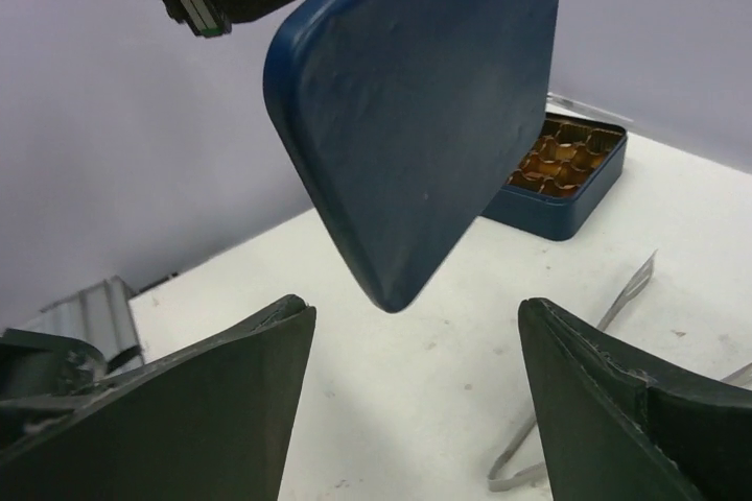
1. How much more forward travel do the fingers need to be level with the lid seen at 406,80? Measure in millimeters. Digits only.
77
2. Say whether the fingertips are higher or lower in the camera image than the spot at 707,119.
Lower.
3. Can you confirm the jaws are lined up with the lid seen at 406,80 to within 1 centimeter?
No.
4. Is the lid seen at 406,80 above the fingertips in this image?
Yes.
